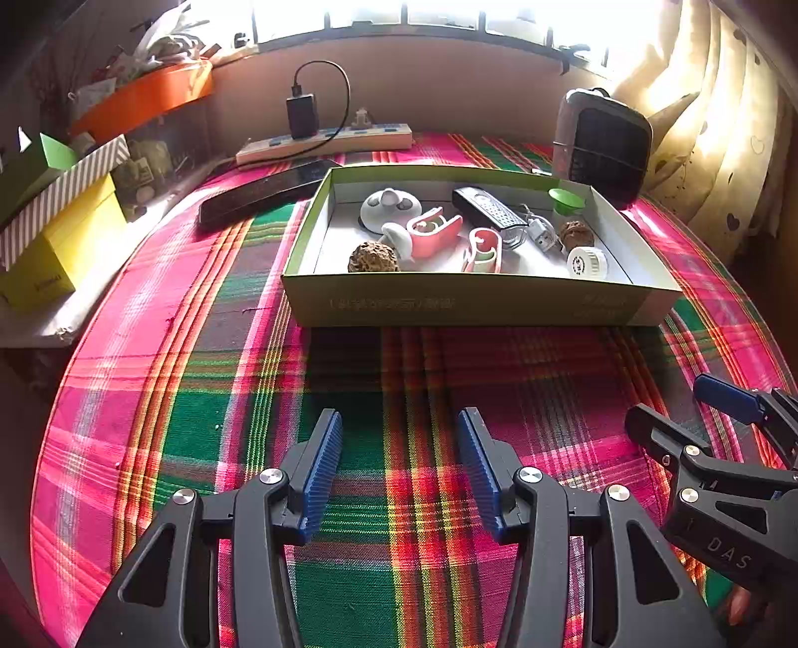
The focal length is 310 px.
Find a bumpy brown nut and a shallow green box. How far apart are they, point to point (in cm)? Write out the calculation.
Bumpy brown nut: at (373, 257), depth ~ 15.1 cm
Shallow green box: at (474, 304), depth ~ 14.3 cm
Offset across the image ~ 5.5 cm
Depth offset = 15.1 - 14.3 = 0.8 cm
Straight-line distance = sqrt(offset across the image**2 + depth offset**2) = sqrt(5.5**2 + 0.8**2) = 5.6 cm
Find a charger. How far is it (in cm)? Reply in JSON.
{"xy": [302, 116], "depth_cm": 33.0}
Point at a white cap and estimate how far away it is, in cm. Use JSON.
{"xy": [587, 262], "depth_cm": 16.2}
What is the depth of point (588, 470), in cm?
10.8
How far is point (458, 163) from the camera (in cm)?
32.7
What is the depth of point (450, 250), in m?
0.20
